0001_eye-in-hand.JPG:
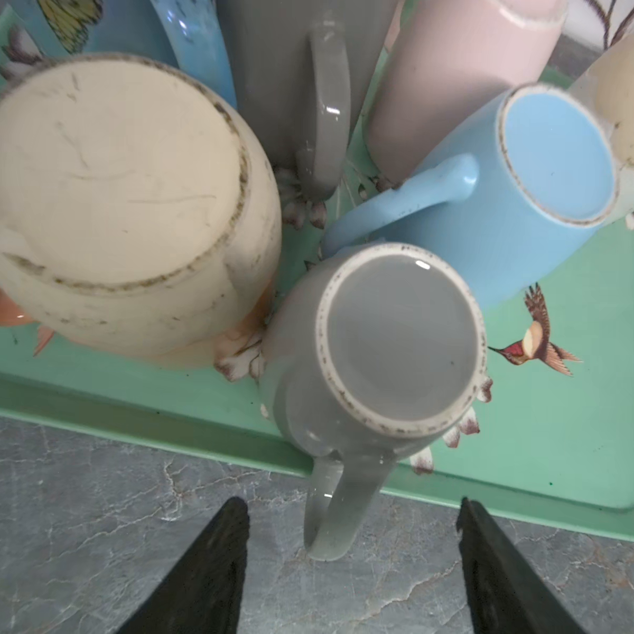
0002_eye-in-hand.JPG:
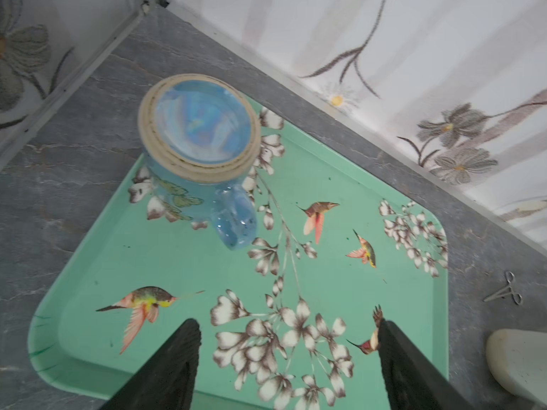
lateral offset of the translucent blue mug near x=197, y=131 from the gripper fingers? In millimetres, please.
63 mm left
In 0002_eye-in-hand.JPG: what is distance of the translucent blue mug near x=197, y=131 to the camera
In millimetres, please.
163 mm
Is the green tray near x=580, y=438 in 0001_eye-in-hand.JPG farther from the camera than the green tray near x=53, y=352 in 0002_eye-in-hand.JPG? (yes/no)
yes
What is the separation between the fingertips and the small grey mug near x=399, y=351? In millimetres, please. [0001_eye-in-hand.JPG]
43 mm
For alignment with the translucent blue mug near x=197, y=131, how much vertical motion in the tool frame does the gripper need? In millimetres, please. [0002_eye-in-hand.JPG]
51 mm up
